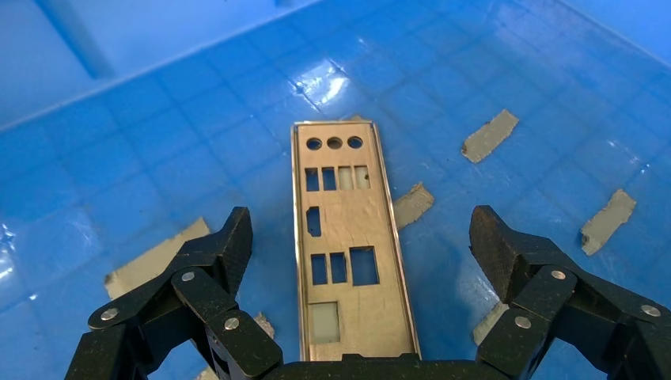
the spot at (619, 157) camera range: 21.5 centimeters
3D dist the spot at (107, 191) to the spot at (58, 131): 6.0 centimeters
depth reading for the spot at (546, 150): 21.6 centimeters
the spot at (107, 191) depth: 18.9 centimeters
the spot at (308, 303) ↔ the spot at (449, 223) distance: 8.8 centimeters
